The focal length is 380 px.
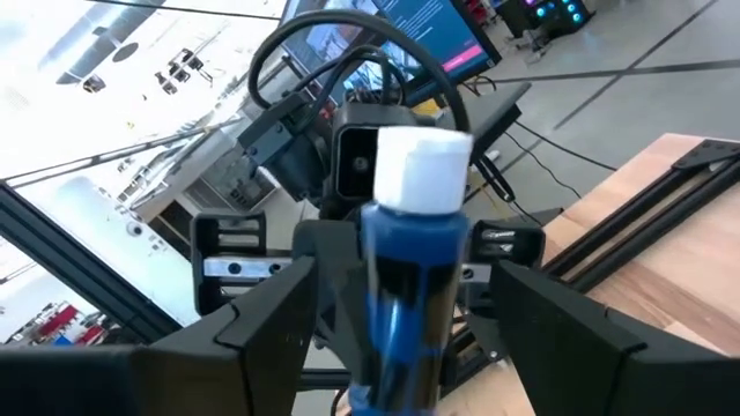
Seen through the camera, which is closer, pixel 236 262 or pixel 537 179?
pixel 236 262

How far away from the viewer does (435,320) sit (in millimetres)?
110

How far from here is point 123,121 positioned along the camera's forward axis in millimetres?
3651

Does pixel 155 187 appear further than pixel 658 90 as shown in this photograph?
Yes

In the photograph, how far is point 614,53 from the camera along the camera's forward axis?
2977 mm

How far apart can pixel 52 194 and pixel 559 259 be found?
4294 mm

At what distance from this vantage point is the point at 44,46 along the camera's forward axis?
2.909 meters

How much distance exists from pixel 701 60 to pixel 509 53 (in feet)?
9.984

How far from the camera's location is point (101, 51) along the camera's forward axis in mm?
3074

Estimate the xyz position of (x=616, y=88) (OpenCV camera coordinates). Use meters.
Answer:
(1.705, -0.835, 2.570)

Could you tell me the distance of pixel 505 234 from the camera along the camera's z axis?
20.4cm

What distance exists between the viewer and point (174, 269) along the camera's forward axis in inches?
153.90

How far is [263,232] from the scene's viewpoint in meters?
0.202

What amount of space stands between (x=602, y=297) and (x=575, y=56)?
12.295ft

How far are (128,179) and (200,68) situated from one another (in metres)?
1.360

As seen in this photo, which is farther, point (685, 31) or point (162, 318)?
point (685, 31)

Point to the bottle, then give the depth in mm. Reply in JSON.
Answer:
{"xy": [413, 266], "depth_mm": 101}

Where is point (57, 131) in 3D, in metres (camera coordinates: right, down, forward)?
(-2.762, -0.690, 3.288)
